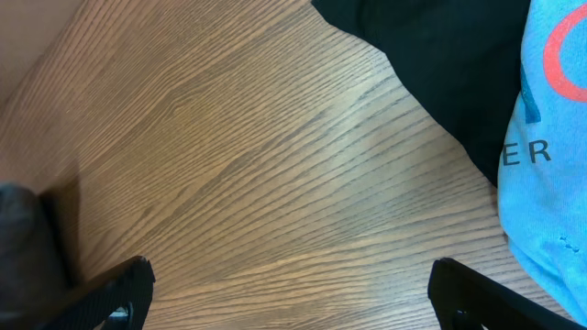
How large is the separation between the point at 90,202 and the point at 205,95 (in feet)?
0.887

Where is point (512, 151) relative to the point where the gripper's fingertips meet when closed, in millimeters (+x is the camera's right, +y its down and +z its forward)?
(145, -43, 98)

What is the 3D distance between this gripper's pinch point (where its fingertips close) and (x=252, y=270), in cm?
26.6

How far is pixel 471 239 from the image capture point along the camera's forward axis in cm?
24.3

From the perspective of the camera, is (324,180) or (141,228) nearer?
(324,180)

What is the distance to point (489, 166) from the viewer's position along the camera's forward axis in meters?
0.214

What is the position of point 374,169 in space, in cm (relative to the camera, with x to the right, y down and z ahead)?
(7.4, 0.5, 26.2)

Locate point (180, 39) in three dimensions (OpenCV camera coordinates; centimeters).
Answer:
(-11.6, -13.0, 31.2)

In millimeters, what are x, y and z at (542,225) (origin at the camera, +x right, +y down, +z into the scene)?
(175, 43, 204)

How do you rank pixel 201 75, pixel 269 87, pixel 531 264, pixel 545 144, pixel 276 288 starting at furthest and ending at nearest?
pixel 276 288
pixel 201 75
pixel 269 87
pixel 531 264
pixel 545 144

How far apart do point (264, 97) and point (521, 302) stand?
25.5cm

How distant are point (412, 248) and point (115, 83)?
1.249 feet

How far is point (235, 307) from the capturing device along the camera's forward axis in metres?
0.366

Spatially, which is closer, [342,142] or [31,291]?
[342,142]

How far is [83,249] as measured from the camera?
1.541 ft

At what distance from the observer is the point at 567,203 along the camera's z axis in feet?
0.607

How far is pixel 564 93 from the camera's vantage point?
173mm

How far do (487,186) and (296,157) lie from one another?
0.161 metres

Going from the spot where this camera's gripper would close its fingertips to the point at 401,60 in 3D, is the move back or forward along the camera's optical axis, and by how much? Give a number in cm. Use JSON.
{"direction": "forward", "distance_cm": 12.4}

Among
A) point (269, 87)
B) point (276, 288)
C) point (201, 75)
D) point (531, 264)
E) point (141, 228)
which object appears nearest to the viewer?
point (531, 264)

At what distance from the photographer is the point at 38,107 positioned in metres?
0.434

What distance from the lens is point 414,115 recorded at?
9.44 inches

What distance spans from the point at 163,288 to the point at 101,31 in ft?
1.119

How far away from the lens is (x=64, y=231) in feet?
1.571

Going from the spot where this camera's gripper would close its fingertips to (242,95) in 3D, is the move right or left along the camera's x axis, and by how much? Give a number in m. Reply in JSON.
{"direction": "left", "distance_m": 0.048}

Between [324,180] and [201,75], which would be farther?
[201,75]

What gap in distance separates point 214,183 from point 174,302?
0.200 metres
